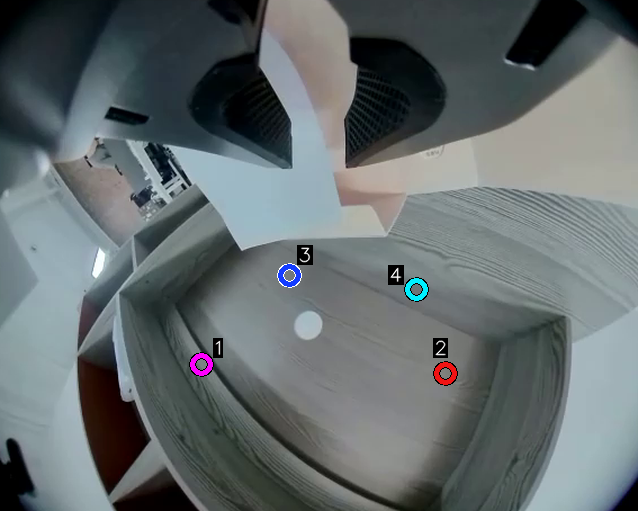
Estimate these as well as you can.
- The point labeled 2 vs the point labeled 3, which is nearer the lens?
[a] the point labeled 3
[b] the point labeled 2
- [b] the point labeled 2
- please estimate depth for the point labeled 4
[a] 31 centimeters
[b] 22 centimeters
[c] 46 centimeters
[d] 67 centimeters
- [b] 22 centimeters
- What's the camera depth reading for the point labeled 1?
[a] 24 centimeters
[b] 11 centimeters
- [a] 24 centimeters
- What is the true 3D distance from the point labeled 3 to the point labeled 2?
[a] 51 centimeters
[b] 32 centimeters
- [b] 32 centimeters
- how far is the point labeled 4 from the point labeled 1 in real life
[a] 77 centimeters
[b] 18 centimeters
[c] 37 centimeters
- [c] 37 centimeters
